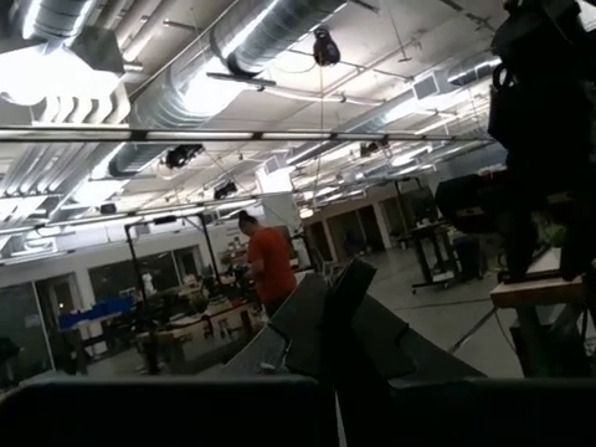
camera range to the surface at [216, 160]: 5.1 meters.
the surface at [186, 201] z distance from camera: 5.1 meters.
depth reading for the surface at [508, 30]: 0.3 meters.
closer to camera (the surface at [324, 133] vs the surface at [356, 332]): The surface at [356, 332].
deeper of the surface at [203, 63] and the surface at [306, 200]: The surface at [306, 200].
